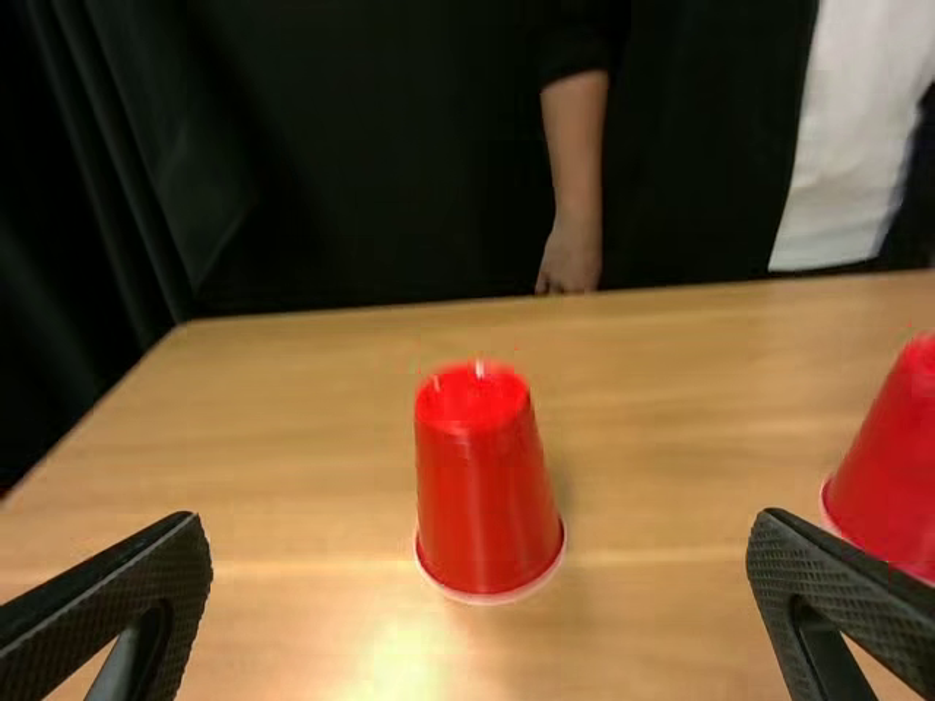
The red cup at [491, 532] — real length? No need to be exact. 137 millimeters
how wide is the red cup at [491, 532], more than 50 millimeters? yes
